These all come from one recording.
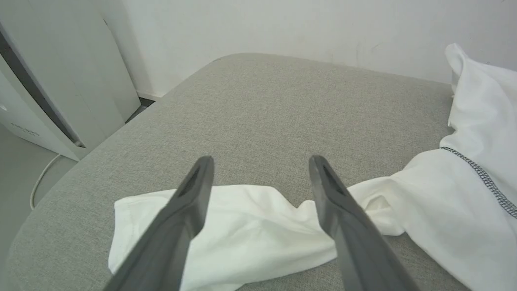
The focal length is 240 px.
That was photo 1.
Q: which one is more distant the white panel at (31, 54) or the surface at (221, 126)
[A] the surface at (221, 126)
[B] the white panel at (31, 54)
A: [B] the white panel at (31, 54)
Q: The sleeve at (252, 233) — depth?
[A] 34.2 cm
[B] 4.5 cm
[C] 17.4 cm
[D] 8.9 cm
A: [C] 17.4 cm
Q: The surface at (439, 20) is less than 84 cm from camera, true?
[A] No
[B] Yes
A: [B] Yes
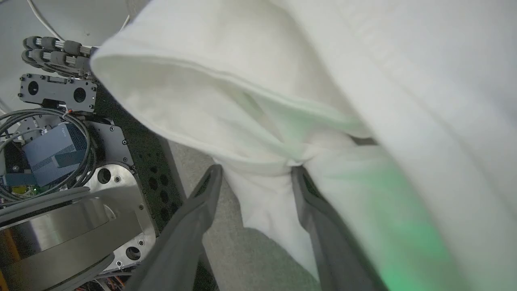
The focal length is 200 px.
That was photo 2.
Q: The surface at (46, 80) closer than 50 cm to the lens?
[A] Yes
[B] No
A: [A] Yes
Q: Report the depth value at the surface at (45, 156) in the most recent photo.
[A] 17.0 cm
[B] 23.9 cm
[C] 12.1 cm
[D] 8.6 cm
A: [B] 23.9 cm
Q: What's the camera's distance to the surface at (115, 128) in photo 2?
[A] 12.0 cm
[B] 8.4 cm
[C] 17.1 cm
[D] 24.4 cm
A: [D] 24.4 cm
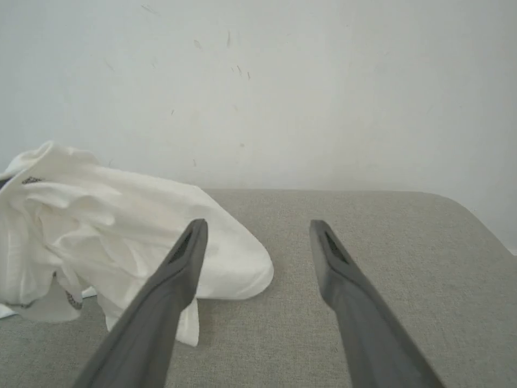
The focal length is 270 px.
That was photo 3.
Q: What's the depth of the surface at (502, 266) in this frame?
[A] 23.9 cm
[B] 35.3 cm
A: [B] 35.3 cm
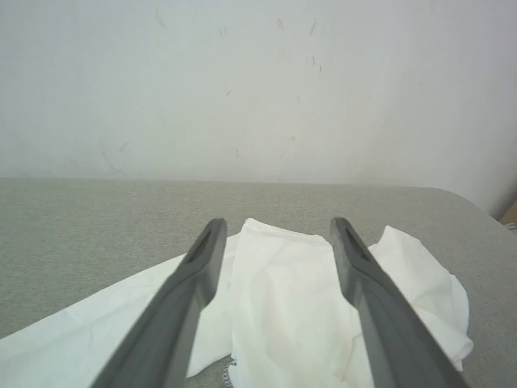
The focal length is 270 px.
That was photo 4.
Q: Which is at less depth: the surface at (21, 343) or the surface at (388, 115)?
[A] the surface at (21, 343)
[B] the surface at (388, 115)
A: [A] the surface at (21, 343)
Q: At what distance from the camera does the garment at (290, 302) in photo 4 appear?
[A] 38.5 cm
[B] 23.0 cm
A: [B] 23.0 cm
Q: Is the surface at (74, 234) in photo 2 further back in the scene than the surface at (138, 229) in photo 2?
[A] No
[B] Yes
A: [A] No
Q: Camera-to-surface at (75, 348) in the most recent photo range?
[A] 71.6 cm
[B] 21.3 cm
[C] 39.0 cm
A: [B] 21.3 cm
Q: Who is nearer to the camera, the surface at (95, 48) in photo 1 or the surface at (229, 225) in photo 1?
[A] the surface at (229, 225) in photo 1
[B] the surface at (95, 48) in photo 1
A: [A] the surface at (229, 225) in photo 1
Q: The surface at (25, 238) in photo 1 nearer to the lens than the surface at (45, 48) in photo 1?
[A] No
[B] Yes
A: [B] Yes
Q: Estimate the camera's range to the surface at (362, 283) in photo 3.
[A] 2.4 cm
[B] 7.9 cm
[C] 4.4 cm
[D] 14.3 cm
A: [B] 7.9 cm
